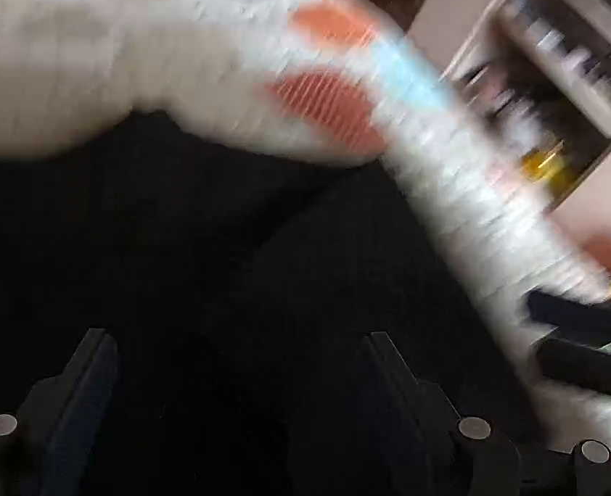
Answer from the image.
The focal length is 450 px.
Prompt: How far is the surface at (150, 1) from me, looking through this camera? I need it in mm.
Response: 294 mm

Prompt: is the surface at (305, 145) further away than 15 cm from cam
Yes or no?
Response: yes

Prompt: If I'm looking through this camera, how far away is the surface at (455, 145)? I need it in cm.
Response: 34.1 cm

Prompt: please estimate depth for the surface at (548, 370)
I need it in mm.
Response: 144 mm

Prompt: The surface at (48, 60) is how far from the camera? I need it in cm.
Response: 21.8 cm

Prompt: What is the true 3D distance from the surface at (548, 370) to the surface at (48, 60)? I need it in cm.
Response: 29.7 cm

